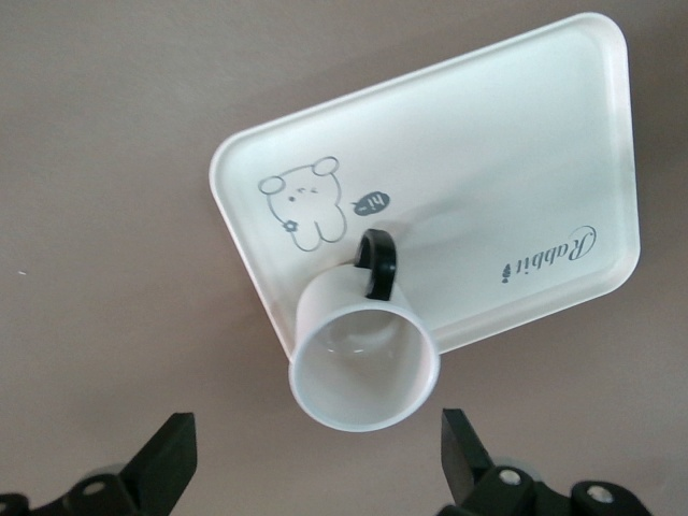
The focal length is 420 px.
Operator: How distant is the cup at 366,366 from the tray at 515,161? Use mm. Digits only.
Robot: 199
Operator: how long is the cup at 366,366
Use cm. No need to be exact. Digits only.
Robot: 12
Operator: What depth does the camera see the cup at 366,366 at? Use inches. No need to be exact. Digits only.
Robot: 14
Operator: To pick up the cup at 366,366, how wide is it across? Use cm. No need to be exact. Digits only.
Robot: 8
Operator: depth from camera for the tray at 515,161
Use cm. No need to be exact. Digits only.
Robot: 31
